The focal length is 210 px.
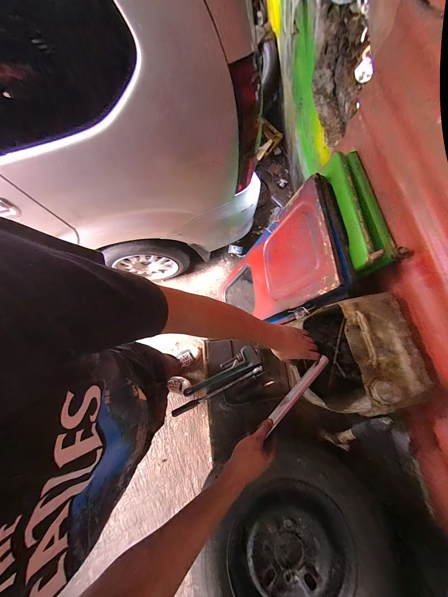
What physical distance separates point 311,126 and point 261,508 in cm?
172.0

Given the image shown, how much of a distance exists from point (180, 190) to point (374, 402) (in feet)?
3.225

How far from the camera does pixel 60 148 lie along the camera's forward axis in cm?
65.7

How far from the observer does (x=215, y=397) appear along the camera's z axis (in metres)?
0.753

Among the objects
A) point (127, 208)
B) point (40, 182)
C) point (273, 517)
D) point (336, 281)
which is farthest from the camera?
point (127, 208)

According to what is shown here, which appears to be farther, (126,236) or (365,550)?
(126,236)

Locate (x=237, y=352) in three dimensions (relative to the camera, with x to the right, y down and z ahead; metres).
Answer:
(0.050, 0.200, 0.783)

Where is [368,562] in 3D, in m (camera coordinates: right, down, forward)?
(0.368, 0.671, 0.540)

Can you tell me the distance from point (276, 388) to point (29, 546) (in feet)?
2.265

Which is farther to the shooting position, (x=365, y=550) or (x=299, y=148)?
(x=299, y=148)

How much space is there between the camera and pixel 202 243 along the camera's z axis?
1288 mm

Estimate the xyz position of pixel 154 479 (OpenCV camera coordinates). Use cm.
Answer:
(-40.3, 104.3, 122.2)

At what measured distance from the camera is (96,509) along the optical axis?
0.280 meters

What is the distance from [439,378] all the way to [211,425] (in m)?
0.651

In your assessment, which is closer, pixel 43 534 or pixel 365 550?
pixel 43 534

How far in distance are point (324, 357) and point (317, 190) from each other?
1.530ft

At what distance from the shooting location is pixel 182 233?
112.1 cm

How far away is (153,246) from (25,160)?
0.586 metres

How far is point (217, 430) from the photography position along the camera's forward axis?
0.726m

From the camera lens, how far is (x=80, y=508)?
0.821ft

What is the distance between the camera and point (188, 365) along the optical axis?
1.343 meters

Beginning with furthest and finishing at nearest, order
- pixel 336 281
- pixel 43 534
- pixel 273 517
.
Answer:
pixel 273 517 > pixel 336 281 > pixel 43 534

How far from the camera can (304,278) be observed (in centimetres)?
66.3
